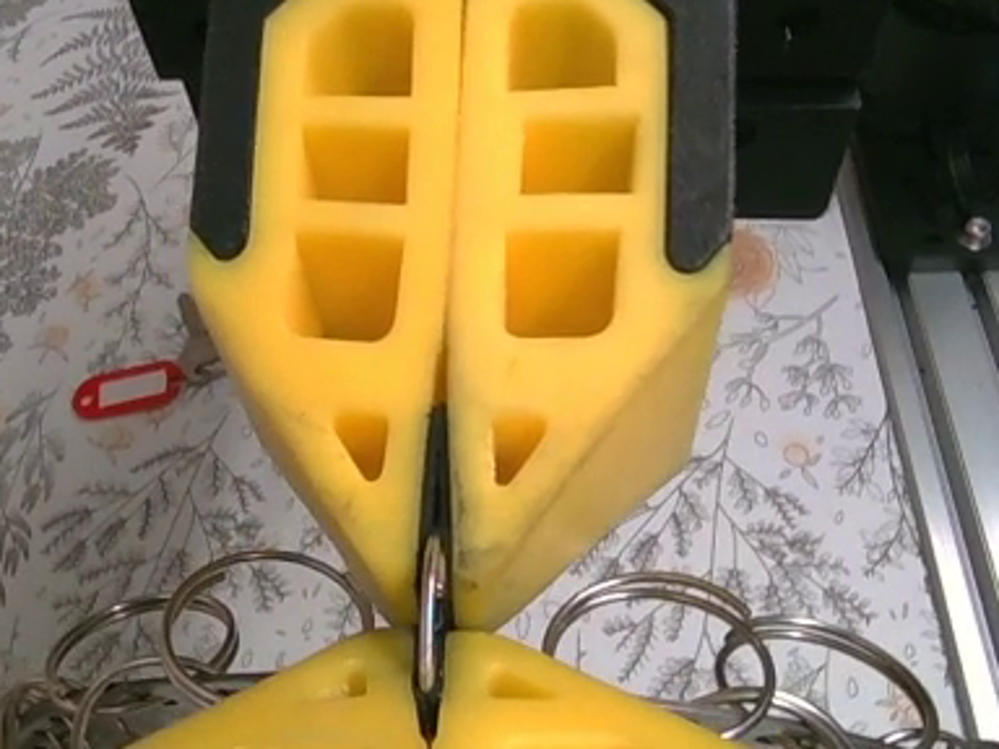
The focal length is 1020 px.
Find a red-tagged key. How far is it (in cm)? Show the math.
Pixel: (144, 388)
Endpoints: (74, 401), (186, 379)
Apparent size = √((186 - 74)² + (401 - 379)²) = 114 px
Real size ≈ 4.9 cm
Distance from the camera = focal length × real size / apparent size = 1020 × 4.9 / 114 = 43.8 cm
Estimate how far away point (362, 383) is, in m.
0.090
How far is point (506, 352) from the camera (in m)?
0.089
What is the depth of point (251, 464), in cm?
40.5
